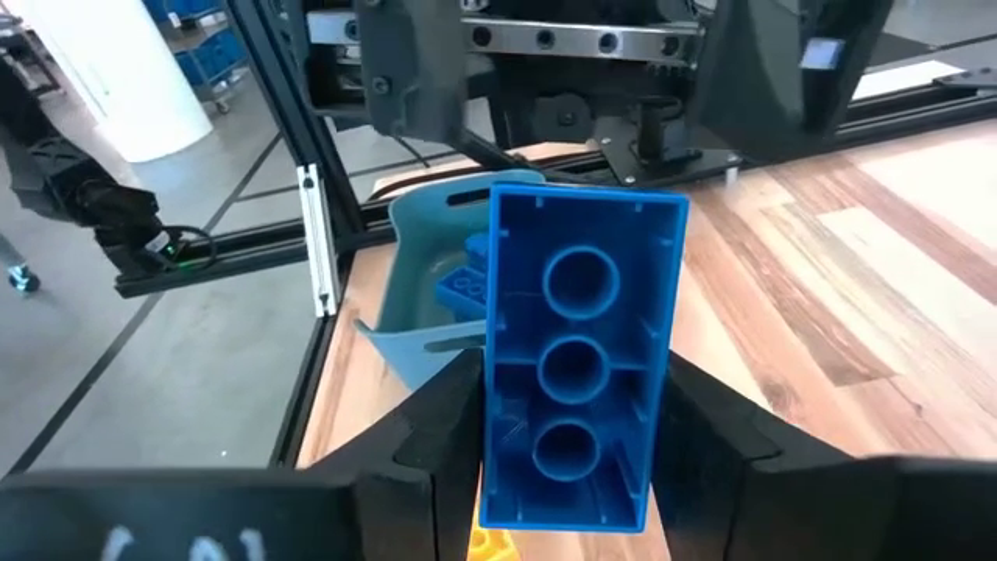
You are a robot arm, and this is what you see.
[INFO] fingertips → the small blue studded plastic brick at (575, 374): 1.2 cm.
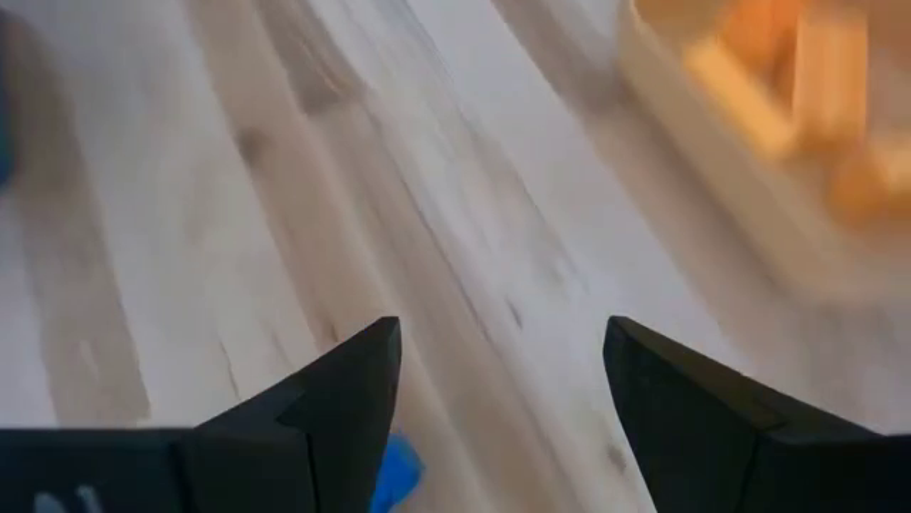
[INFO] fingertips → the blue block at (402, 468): 10.2 cm.
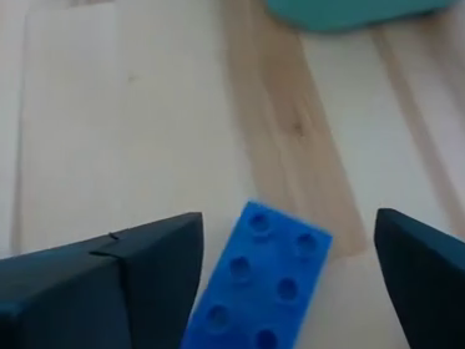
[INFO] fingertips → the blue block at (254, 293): 3.3 cm.
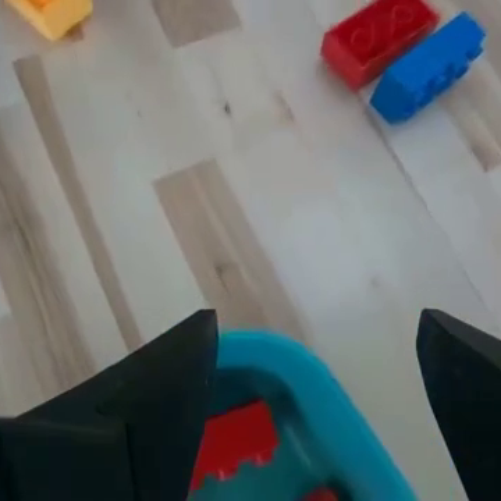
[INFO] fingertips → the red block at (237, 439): 10.1 cm.
